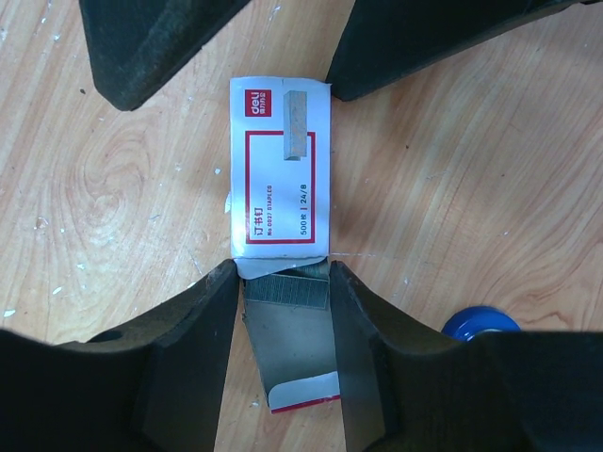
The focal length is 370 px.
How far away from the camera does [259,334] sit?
15.3cm

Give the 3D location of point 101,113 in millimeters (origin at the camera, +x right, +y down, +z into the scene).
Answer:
(-79, -44, 146)

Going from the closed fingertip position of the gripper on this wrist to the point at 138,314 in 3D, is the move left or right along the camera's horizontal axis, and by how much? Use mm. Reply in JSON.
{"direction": "left", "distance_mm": 60}

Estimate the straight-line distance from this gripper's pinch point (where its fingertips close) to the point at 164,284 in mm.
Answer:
50

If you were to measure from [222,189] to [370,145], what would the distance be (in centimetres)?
6.5

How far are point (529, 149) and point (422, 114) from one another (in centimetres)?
5.1

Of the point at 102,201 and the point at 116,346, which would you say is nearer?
the point at 116,346

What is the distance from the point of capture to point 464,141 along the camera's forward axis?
0.16 meters

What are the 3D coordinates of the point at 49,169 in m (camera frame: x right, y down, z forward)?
(-0.100, -0.022, 0.146)

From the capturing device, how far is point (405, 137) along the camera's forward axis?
155 millimetres

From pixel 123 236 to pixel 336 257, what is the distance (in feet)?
0.29

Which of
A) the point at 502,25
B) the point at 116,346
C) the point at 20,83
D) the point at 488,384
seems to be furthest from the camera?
the point at 20,83

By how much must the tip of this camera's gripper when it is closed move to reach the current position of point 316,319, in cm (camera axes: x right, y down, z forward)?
(1.4, 2.1, 0.5)

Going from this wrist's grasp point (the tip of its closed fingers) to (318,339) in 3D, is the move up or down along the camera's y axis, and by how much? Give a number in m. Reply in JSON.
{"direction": "down", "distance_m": 0.029}

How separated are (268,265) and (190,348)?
0.06 m

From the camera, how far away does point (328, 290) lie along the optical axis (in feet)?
0.48

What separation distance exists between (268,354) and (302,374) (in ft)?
0.06

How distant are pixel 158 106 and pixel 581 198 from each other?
0.616 ft

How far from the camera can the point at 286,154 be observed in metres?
0.14

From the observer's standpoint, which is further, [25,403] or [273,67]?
[273,67]

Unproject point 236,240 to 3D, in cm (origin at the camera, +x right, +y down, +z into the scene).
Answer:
(-2.4, 0.6, 13.9)

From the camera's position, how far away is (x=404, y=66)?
12.7 centimetres

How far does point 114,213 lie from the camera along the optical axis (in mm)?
149

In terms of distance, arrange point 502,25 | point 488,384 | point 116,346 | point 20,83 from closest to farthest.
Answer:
point 488,384 → point 116,346 → point 502,25 → point 20,83

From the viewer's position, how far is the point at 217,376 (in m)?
0.11

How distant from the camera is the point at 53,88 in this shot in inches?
5.66
